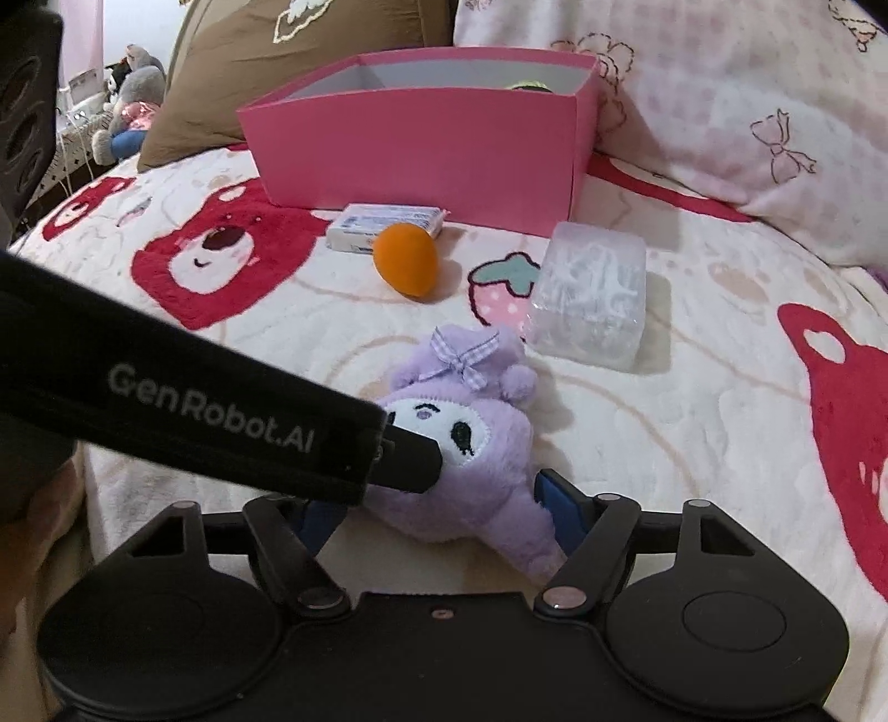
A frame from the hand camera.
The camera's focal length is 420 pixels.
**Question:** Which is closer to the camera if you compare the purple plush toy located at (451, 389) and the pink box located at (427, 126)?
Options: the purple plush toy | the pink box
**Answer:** the purple plush toy

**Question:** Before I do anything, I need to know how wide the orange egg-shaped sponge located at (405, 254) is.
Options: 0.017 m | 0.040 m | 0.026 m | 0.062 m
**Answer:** 0.040 m

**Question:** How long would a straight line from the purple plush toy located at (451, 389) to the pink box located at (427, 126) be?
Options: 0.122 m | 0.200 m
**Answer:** 0.200 m

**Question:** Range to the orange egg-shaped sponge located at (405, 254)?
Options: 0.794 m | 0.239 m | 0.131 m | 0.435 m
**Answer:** 0.239 m

